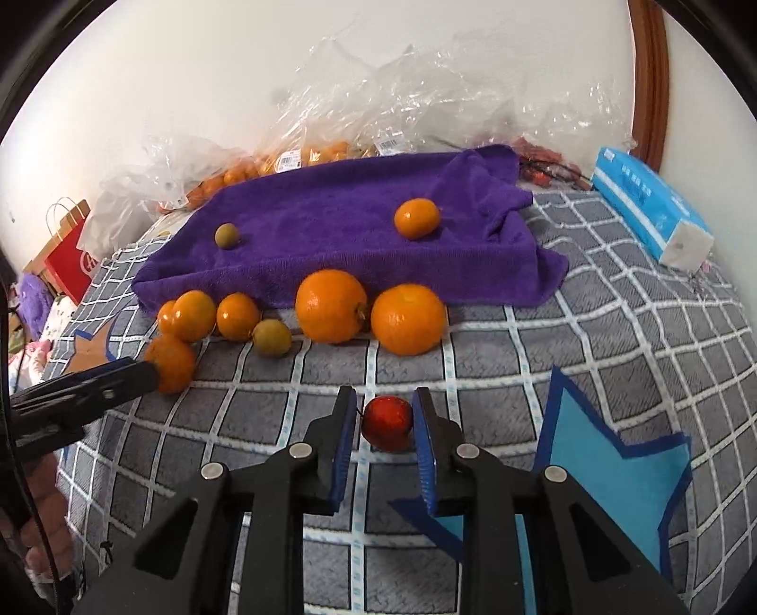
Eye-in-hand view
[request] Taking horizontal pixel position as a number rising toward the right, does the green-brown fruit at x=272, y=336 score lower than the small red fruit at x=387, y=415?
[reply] Yes
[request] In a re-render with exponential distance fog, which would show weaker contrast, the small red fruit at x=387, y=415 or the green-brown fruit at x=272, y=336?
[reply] The green-brown fruit
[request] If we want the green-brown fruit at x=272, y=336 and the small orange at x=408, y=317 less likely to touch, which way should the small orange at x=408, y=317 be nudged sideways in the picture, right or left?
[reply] Right
